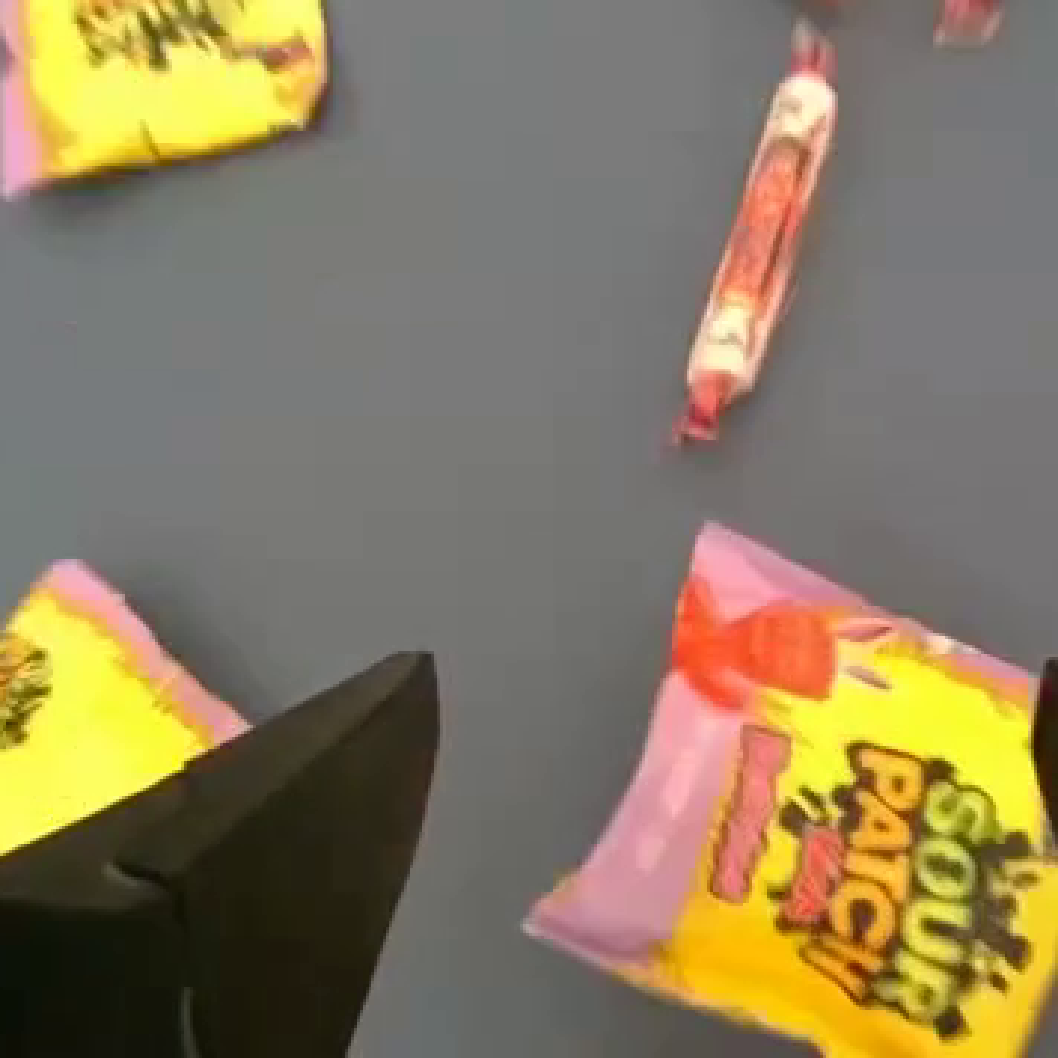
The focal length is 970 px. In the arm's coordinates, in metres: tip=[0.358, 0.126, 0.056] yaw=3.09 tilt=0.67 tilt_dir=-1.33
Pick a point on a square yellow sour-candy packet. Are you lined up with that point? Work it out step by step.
Square yellow sour-candy packet: at (842, 806)
Going straight down, the gripper lands at: (777, 715)
Gap right in the picture ≈ 0.009 m
Gap up in the picture ≈ -0.014 m
Picture right, in the arm's axes = (cos(yaw), sin(yaw)) = (cos(3.09), sin(3.09)) = (-0.999, 0.052)
Picture up, in the arm's axes = (-sin(yaw), cos(yaw)) = (-0.052, -0.999)
Move = gap right * picture right + gap up * picture up = 0.009 * (-0.999, 0.052) + (-0.014) * (-0.052, -0.999) = (-0.008, 0.014) m
Target = tip + move = (0.358, 0.126) + (-0.008, 0.014) = (0.350, 0.140) m
Length of the move = sqrt((-0.008)^2 + 0.014^2) = 0.016 m
Lined up (within 0.02 m)? 0.016 < 0.02, so yes
